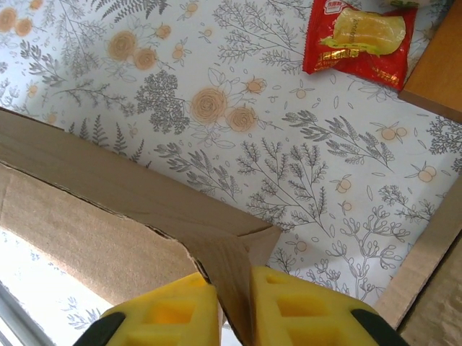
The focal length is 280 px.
[request] If horizontal pixel positions are counted from the image's right edge, is the red snack packet located at (343, 43)'s value smaller or larger than the gripper's?
[reply] smaller
[request] To make more packing room between the gripper and the red snack packet located at (343, 43), which direction should the red snack packet located at (343, 43) be pushed, as seen from the camera, right or left?
[reply] right
